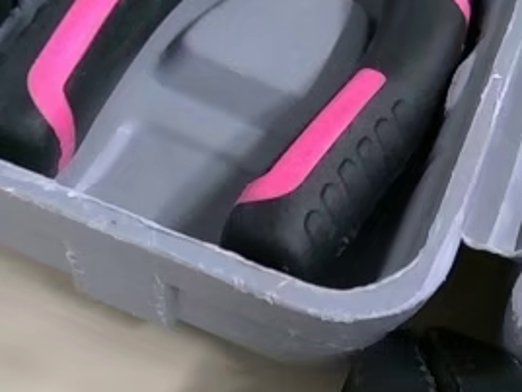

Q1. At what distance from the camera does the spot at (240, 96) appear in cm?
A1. Roughly 11 cm.

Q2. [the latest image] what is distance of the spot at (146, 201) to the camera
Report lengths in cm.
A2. Roughly 10 cm.

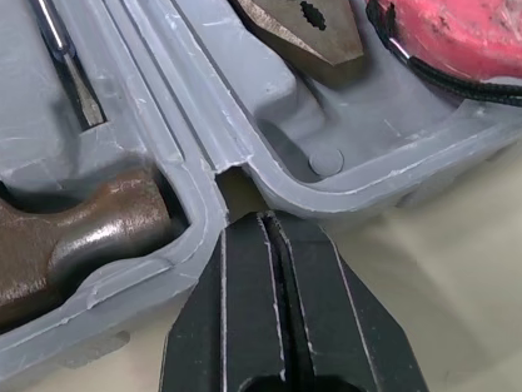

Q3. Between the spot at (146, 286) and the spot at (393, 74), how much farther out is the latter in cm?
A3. Roughly 3 cm.

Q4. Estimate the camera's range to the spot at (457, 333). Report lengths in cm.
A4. Roughly 10 cm.

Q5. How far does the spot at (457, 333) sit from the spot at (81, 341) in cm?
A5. Roughly 7 cm.

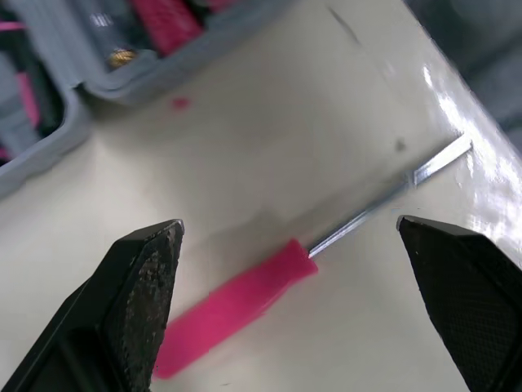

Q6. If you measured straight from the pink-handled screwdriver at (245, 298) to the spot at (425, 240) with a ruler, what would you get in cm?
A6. Roughly 9 cm.

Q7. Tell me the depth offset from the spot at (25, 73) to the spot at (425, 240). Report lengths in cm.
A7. Roughly -6 cm.

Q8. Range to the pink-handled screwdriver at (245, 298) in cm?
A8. Roughly 15 cm.

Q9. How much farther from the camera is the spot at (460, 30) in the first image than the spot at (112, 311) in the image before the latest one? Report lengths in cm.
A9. 2 cm.

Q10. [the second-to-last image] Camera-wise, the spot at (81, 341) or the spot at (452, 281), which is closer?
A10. The spot at (81, 341).

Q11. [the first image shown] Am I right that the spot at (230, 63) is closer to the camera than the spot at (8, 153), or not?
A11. No.

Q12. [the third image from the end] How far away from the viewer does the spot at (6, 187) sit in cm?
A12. Roughly 8 cm.

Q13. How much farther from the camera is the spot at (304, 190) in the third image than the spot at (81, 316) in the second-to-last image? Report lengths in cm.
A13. 6 cm.

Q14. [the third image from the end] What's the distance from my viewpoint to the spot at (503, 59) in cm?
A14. Roughly 10 cm.

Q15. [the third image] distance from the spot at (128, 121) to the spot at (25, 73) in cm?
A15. Roughly 5 cm.

